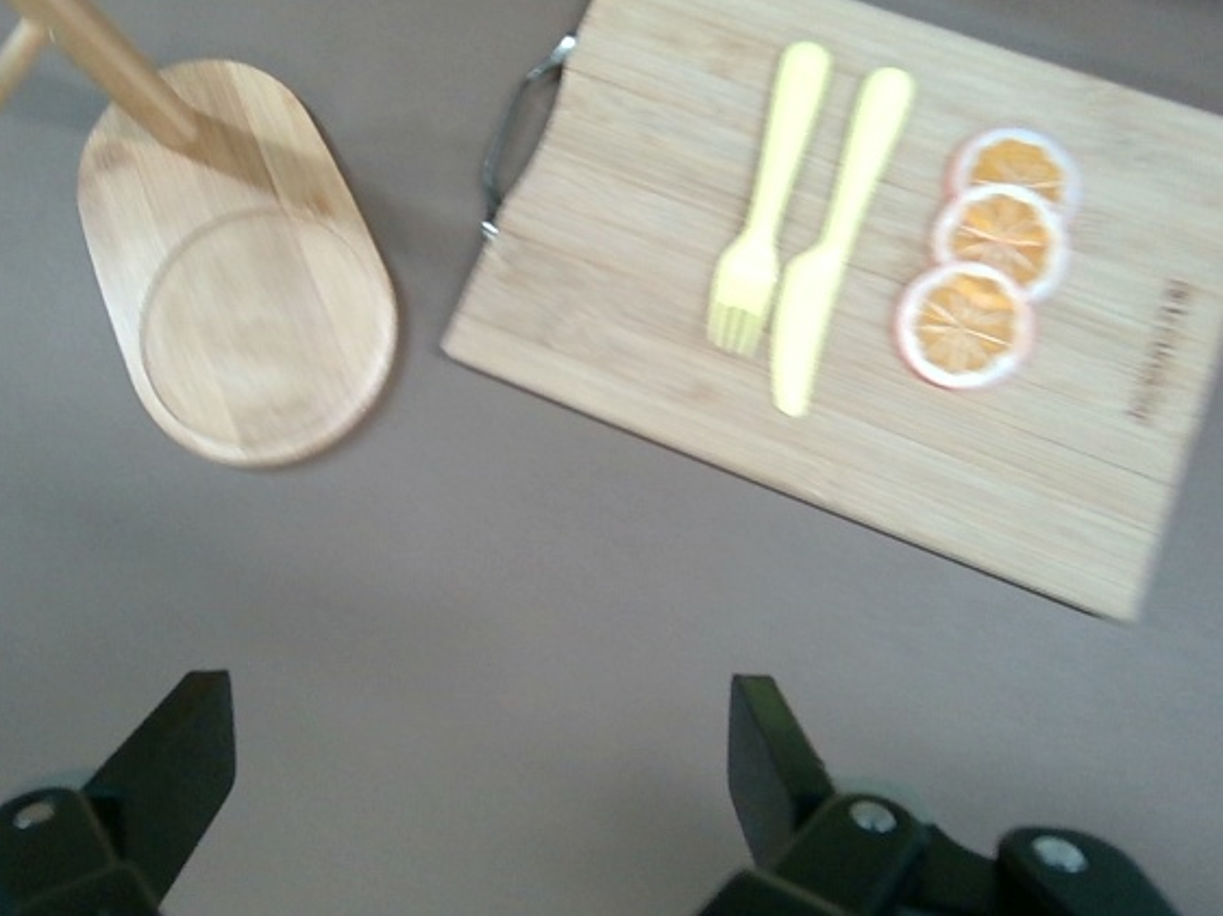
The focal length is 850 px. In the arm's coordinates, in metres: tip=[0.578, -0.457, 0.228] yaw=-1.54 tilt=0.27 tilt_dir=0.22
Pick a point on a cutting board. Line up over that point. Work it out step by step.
Cutting board: pixel (1041, 479)
Spot straight below the gripper: (541, 625)
Error right in the image: about 0.226 m
Error up in the image: about 0.059 m
Image right, in the arm's axes = (cos(yaw), sin(yaw)) = (cos(-1.54), sin(-1.54)) = (0.031, -1.000)
Image up, in the arm's axes = (-sin(yaw), cos(yaw)) = (1.000, 0.031)
Move = error right * image right + error up * image up = 0.226 * (0.031, -1.000) + 0.059 * (1.000, 0.031) = (0.066, -0.224) m
Target = tip + move = (0.578, -0.457) + (0.066, -0.224) = (0.644, -0.681) m
Distance to move = sqrt(0.066^2 + (-0.224)^2) = 0.234 m
Lined up before the move (within 0.02 m)? 0.234 >= 0.02, so no
